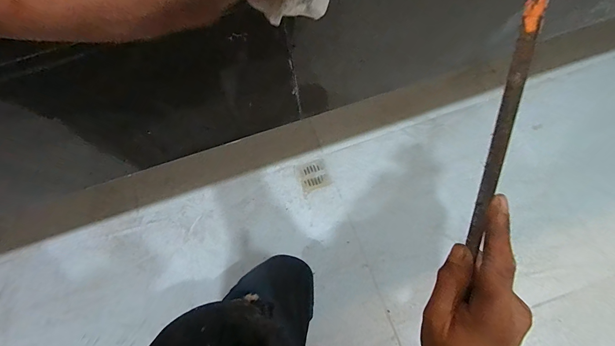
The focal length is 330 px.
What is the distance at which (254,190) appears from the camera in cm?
102.8

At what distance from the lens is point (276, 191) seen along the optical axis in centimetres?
102.3

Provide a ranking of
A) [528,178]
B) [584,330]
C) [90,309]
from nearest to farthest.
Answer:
[584,330] → [90,309] → [528,178]

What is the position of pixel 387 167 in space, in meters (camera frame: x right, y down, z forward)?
(0.251, -0.018, 1.015)

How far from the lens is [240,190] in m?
1.031

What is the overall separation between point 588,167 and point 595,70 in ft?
1.201

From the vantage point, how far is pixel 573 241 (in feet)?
2.961

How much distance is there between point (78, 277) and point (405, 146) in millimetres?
1048

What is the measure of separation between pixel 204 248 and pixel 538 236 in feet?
3.325

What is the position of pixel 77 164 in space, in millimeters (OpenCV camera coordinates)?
(-233, -9, 336)

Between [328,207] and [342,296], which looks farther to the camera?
[328,207]

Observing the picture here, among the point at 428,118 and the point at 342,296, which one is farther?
the point at 428,118

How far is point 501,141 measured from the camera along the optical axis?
0.690ft

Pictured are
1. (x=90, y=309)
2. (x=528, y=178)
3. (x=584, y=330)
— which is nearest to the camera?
(x=584, y=330)

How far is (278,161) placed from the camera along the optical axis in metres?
1.058

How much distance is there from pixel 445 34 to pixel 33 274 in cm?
120.9

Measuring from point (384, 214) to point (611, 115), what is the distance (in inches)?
34.51

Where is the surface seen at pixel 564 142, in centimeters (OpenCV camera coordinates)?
(86.6, -10.1, 108.0)

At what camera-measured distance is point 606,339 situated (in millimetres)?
781

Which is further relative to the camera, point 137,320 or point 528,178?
point 528,178

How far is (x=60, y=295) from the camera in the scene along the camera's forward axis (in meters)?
0.935

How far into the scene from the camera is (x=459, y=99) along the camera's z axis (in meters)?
1.081

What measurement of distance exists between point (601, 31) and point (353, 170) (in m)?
1.226
